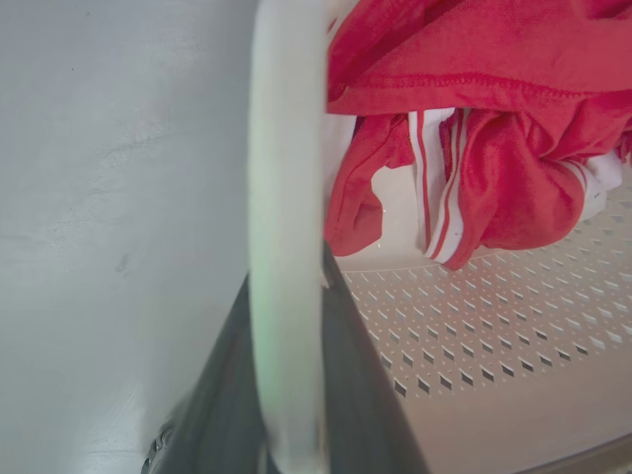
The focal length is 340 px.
(1) please estimate depth for the point at x=132, y=371
Round it. Answer in a sentence.
Solution: Seen from the camera, the point at x=132, y=371 lies at a depth of 35 cm.
(2) Range to the point at x=139, y=389? Round it. Answer in a sentence.
Solution: From the lens, the point at x=139, y=389 is about 37 cm away.
(3) The point at x=130, y=446 is how far from the point at x=75, y=278? Round it. Answer in a sentence.
Solution: The 3D distance between the point at x=75, y=278 and the point at x=130, y=446 comes to 26 cm.
(4) What is the distance between the camera and the point at x=34, y=398? Round it. Answer in a sentence.
Solution: Looking through the camera, the point at x=34, y=398 is about 34 cm away.
(5) Say which is nearer to the lens: the point at x=75, y=278 or the point at x=126, y=418. Answer in a sentence.
Solution: Of the point at x=75, y=278 and the point at x=126, y=418, the shallower in depth is the point at x=75, y=278.
(6) What is the true 3D distance from the point at x=139, y=389 to the point at x=34, y=398? Round it. Answer in a sentence.
Solution: The segment joining the point at x=139, y=389 and the point at x=34, y=398 has a length of 11 cm.
(7) How far is the point at x=130, y=446 from me, looking through this camera? Round it. Answer in a sentence.
Solution: Measured from the camera, the point at x=130, y=446 is 41 cm away.
